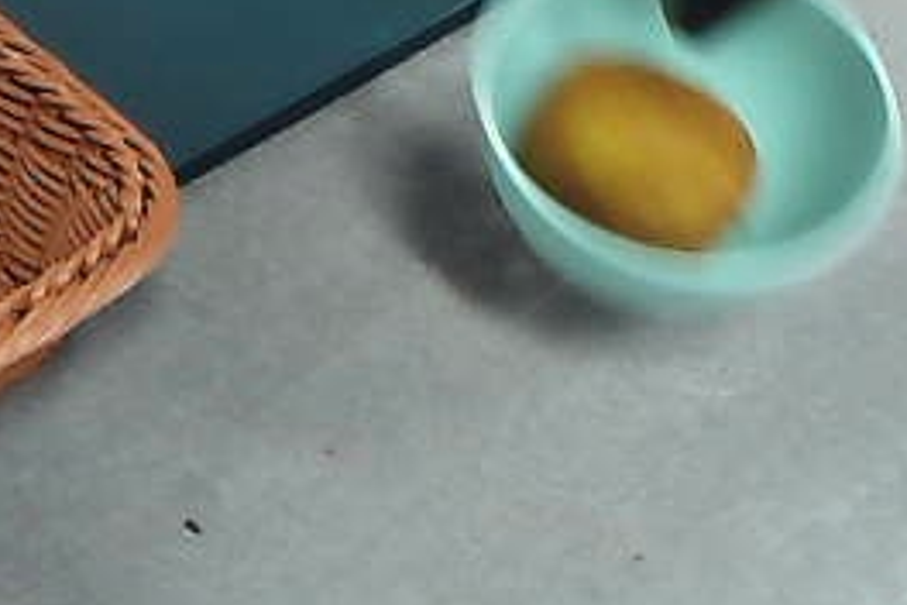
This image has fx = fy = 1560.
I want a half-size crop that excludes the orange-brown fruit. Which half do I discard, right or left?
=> Right
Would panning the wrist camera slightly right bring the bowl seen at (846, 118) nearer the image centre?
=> Yes
